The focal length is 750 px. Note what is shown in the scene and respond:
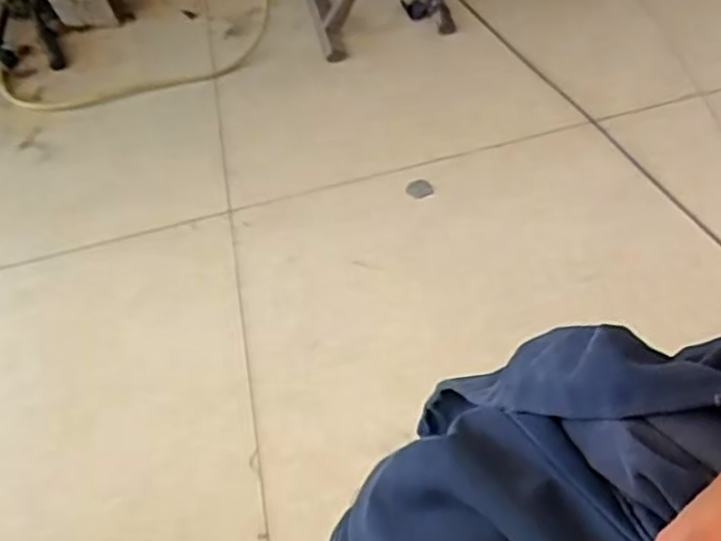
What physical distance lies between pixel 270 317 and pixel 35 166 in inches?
22.35

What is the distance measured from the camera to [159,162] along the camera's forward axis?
1387mm

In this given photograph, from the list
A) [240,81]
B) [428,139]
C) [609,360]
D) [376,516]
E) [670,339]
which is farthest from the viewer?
[240,81]

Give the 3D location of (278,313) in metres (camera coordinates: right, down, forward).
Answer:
(-0.112, 0.065, 1.132)

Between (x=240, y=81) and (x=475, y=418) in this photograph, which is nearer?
(x=475, y=418)

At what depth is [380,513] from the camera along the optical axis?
1.278ft

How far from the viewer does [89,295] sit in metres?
1.218

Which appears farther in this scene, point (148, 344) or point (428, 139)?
point (428, 139)

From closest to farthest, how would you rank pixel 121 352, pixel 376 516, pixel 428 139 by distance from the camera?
1. pixel 376 516
2. pixel 121 352
3. pixel 428 139

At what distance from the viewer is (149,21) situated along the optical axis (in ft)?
5.263

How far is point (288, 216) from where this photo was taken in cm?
124.4

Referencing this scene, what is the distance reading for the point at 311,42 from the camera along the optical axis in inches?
58.74

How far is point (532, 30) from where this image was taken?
139.9cm

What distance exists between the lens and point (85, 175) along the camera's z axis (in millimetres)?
1391

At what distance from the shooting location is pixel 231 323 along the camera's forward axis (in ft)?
3.716

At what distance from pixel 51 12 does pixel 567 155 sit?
1070mm

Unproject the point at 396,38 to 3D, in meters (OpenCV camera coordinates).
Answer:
(0.077, -0.442, 1.465)

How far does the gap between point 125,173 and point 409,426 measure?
0.713 metres

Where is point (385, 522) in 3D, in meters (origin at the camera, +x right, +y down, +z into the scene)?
(0.014, 0.130, 0.383)

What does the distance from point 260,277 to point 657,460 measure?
36.85 inches

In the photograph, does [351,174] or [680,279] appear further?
[351,174]

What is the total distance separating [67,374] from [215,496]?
0.296m

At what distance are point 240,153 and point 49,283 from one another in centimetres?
36.0
